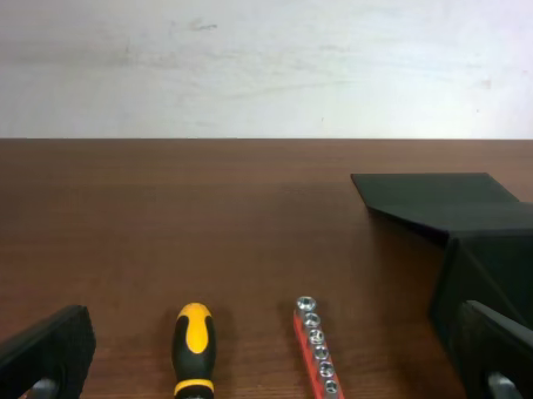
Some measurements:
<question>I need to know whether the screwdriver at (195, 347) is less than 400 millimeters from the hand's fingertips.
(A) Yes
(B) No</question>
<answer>(A)</answer>
